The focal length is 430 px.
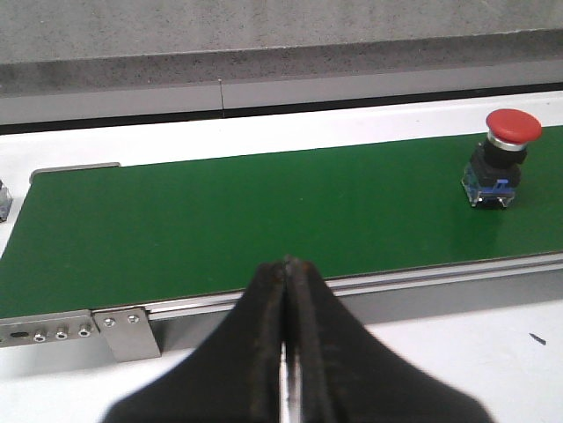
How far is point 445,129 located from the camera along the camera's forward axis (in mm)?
551

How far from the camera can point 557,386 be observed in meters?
0.320

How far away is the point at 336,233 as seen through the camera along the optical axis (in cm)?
34.0

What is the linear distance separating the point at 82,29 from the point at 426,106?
17.98 inches

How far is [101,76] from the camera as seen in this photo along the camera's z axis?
0.509m

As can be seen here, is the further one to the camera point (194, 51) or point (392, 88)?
point (392, 88)

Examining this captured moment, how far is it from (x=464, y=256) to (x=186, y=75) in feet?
1.220

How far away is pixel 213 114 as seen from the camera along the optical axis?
0.577m

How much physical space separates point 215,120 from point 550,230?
39.8cm

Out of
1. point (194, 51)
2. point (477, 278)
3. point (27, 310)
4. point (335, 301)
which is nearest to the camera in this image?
point (335, 301)

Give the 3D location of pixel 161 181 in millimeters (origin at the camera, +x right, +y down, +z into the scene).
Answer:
(-107, -9, 384)

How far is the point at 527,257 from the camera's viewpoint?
1.063 feet

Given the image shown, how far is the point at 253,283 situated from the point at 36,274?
0.274m

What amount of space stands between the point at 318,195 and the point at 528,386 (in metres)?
0.212

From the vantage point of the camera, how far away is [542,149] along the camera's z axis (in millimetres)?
411

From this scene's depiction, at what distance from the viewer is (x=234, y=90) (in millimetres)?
555

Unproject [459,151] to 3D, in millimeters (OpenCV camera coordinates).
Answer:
(169, -39, 413)

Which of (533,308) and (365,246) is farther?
(533,308)

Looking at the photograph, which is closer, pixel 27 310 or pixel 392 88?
pixel 27 310

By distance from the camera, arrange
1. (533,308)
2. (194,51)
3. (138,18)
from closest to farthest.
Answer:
(533,308) < (194,51) < (138,18)

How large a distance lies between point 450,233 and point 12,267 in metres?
0.330

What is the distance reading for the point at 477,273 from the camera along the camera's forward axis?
326 millimetres

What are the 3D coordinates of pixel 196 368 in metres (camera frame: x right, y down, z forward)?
(-0.013, 0.028, 0.068)
